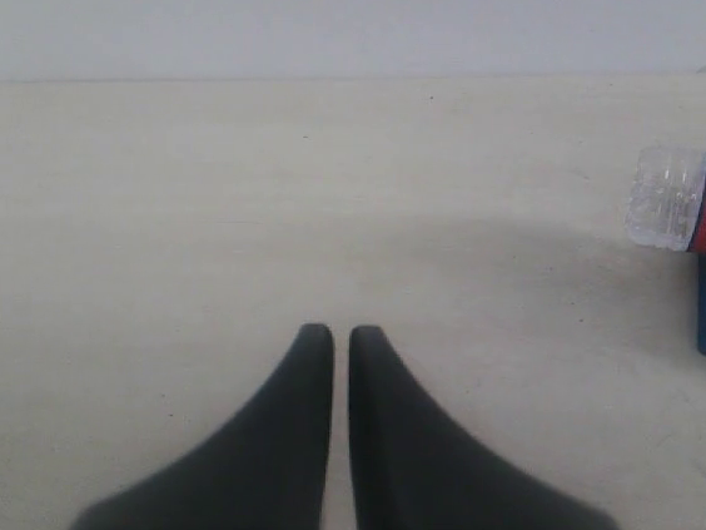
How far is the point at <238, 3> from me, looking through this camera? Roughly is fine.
About 0.60 metres from the camera.
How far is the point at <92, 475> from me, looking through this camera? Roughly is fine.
About 0.30 metres from the camera.
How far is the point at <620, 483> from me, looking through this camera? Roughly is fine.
About 0.30 metres from the camera.
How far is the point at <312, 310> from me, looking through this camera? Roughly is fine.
About 0.39 metres from the camera.
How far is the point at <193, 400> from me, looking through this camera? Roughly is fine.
About 0.34 metres from the camera.
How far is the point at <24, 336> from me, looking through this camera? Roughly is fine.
About 0.37 metres from the camera.
